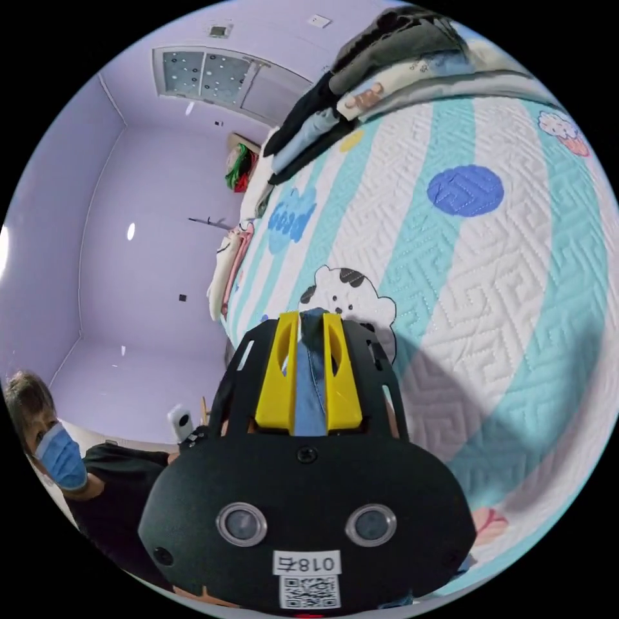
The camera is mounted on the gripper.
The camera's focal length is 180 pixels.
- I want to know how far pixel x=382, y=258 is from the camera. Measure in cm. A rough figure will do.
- 16 centimetres
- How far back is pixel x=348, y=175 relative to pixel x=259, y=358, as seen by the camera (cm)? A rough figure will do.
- 13 centimetres
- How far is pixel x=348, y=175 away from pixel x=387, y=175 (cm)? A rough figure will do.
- 8 centimetres
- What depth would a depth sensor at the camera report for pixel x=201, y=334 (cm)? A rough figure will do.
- 250 centimetres
